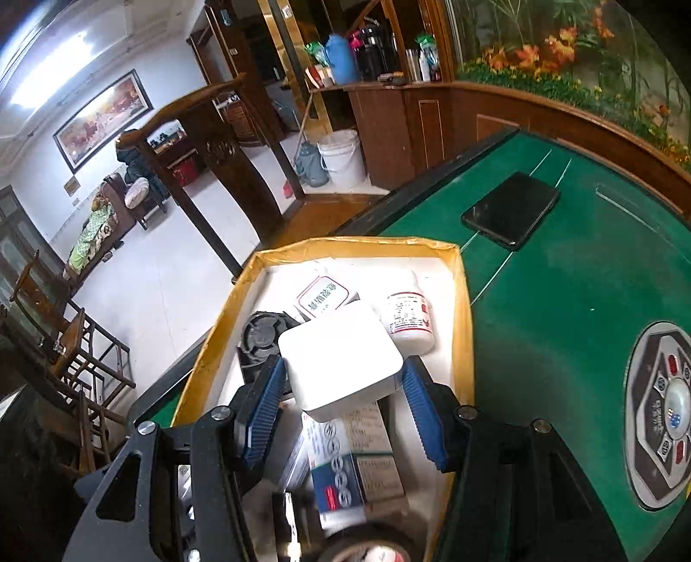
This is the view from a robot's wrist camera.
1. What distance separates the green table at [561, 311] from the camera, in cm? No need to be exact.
17 centimeters
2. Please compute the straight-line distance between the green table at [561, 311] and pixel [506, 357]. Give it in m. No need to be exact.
0.07 meters
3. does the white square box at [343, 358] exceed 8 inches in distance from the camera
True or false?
false
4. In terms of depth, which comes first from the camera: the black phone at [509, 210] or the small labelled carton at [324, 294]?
the small labelled carton
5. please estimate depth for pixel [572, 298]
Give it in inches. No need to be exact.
7 inches
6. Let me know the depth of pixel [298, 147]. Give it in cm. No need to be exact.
178 centimeters
